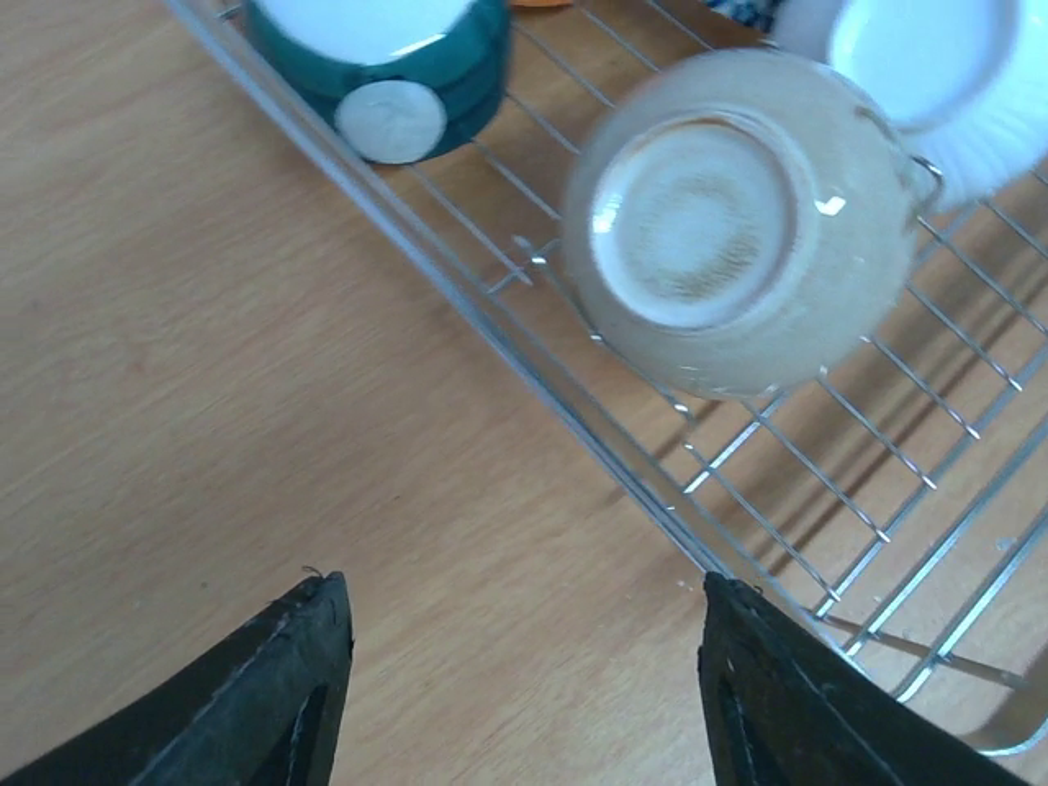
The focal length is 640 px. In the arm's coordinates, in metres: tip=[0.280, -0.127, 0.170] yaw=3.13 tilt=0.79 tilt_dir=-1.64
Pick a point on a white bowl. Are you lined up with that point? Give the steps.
White bowl: pixel (955, 69)
Spot straight below the gripper: (504, 614)
Offset right in the image ≈ 0.152 m
Offset up in the image ≈ 0.180 m
Image right, in the arm's axes = (cos(yaw), sin(yaw)) = (cos(3.13), sin(3.13)) = (-1.000, 0.012)
Image up, in the arm's axes = (-sin(yaw), cos(yaw)) = (-0.012, -1.000)
Move = offset right · image right + offset up · image up = 0.152 · (-1.000, 0.012) + 0.180 · (-0.012, -1.000) = (-0.154, -0.178) m
Goal = tip + move = (0.280, -0.127) + (-0.154, -0.178) = (0.126, -0.305) m
Length of the move = √((-0.154)² + (-0.178)²) = 0.235 m
Lined up (within 0.02 m)? 0.235 ≥ 0.02, so no
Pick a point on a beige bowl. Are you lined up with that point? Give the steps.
Beige bowl: pixel (740, 203)
Spot straight below the gripper: (504, 614)
Offset right in the image ≈ 0.057 m
Offset up in the image ≈ 0.100 m
Image right, in the arm's axes = (cos(yaw), sin(yaw)) = (cos(3.13), sin(3.13)) = (-1.000, 0.012)
Image up, in the arm's axes = (-sin(yaw), cos(yaw)) = (-0.012, -1.000)
Move = offset right · image right + offset up · image up = 0.057 · (-1.000, 0.012) + 0.100 · (-0.012, -1.000) = (-0.058, -0.099) m
Goal = tip + move = (0.280, -0.127) + (-0.058, -0.099) = (0.222, -0.226) m
Length of the move = √((-0.058)² + (-0.099)²) = 0.115 m
Lined up (within 0.02 m)? 0.115 ≥ 0.02, so no
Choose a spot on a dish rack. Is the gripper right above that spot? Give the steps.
Dish rack: pixel (762, 490)
Spot straight below the gripper: (504, 614)
Offset right in the image ≈ 0.106 m
Offset up in the image ≈ 0.050 m
Image right, in the arm's axes = (cos(yaw), sin(yaw)) = (cos(3.13), sin(3.13)) = (-1.000, 0.012)
Image up, in the arm's axes = (-sin(yaw), cos(yaw)) = (-0.012, -1.000)
Move = offset right · image right + offset up · image up = 0.106 · (-1.000, 0.012) + 0.050 · (-0.012, -1.000) = (-0.107, -0.049) m
Goal = tip + move = (0.280, -0.127) + (-0.107, -0.049) = (0.173, -0.176) m
Length of the move = √((-0.107)² + (-0.049)²) = 0.118 m
Lined up (within 0.02 m)? 0.118 ≥ 0.02, so no
